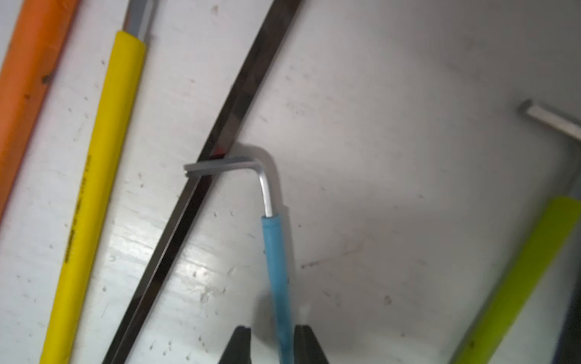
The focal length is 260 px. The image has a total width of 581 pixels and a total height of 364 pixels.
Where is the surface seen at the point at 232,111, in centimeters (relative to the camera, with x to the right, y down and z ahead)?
(-2.0, -2.2, 8.6)

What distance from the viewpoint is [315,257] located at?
99 millimetres

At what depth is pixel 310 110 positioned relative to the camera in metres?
0.092

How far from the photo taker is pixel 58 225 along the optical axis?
88 millimetres

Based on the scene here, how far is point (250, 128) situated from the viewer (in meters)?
0.091

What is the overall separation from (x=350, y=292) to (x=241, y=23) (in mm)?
99

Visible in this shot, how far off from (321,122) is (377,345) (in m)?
0.085

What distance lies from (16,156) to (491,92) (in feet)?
0.539

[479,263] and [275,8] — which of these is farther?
[479,263]

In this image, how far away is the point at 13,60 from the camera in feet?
0.242

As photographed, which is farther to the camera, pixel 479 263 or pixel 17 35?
pixel 479 263

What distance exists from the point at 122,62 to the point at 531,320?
174 millimetres

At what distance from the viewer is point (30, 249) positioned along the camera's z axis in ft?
0.290

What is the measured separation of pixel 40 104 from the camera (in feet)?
0.264

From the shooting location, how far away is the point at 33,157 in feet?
0.279

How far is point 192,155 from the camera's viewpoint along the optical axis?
90 mm

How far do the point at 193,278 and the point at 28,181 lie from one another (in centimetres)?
6.9

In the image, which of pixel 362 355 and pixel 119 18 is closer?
pixel 119 18

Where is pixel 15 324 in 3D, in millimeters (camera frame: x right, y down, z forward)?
(-111, 53, 91)

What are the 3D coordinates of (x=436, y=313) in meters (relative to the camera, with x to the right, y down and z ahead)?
(0.057, 0.048, 0.105)

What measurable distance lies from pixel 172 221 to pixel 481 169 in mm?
113
